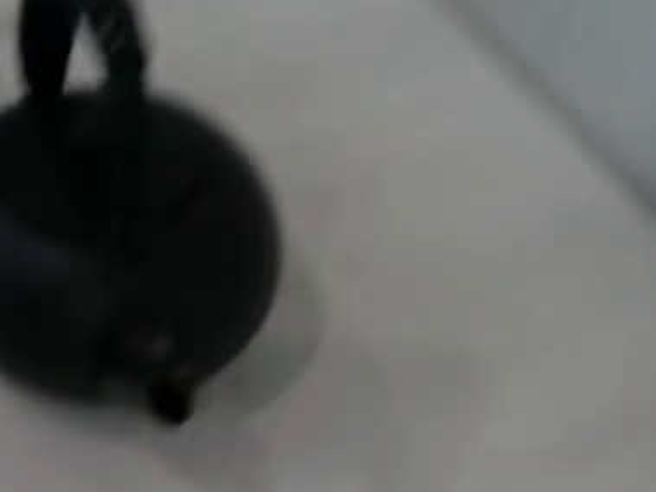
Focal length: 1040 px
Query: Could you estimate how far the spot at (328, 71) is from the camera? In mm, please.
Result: 526 mm.
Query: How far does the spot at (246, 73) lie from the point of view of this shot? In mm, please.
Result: 519 mm.
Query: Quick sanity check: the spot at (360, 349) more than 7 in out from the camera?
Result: Yes.
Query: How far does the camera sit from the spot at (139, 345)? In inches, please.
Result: 12.8 in.
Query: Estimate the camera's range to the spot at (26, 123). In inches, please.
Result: 13.6 in.
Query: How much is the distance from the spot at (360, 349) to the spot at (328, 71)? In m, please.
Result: 0.168 m.
